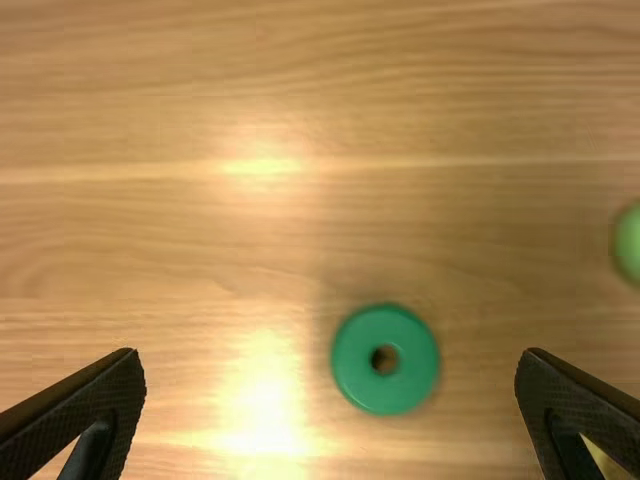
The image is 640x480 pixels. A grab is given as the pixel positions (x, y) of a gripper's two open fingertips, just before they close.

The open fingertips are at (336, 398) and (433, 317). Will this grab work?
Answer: Yes

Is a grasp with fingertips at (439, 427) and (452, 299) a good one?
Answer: No

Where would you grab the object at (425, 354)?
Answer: [[316, 380], [450, 331]]

